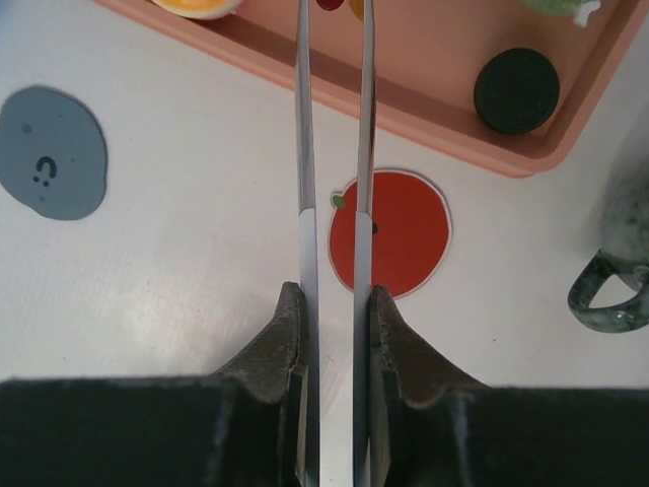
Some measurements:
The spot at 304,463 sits 73 millimeters from the camera.
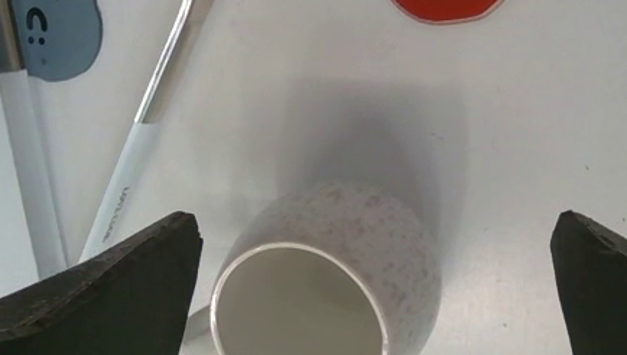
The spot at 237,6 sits 321 millimeters from the camera.
